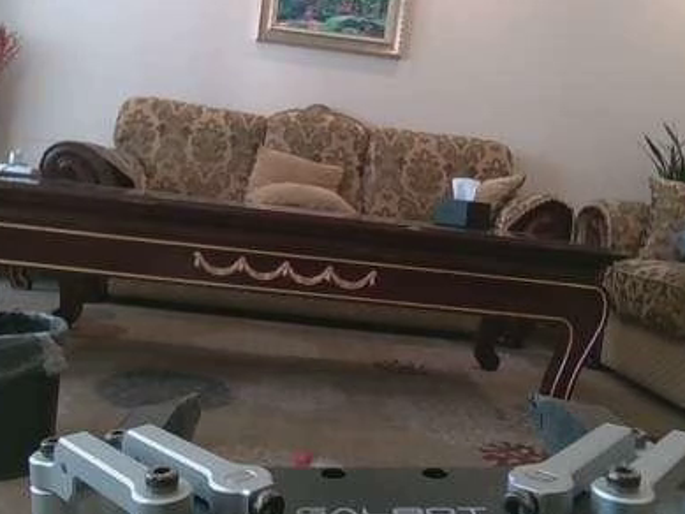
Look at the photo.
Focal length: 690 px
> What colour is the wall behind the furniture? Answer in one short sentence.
The wall is off-white.
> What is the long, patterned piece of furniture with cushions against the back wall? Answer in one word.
Sofa
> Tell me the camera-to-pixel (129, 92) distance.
approx. 3.74 meters
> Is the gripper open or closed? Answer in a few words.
It is open.
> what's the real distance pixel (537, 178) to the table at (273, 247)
approx. 2.55 meters
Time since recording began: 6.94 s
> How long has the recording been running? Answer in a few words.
6.94 seconds
